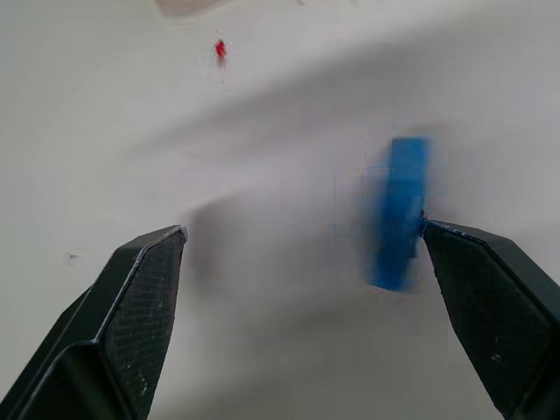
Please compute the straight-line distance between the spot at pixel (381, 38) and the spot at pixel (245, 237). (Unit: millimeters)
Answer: approximately 84mm
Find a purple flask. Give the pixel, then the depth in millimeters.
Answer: no purple flask in this image
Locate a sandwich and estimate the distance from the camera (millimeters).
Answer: not in frame
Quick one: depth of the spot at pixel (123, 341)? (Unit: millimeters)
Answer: approximately 62mm
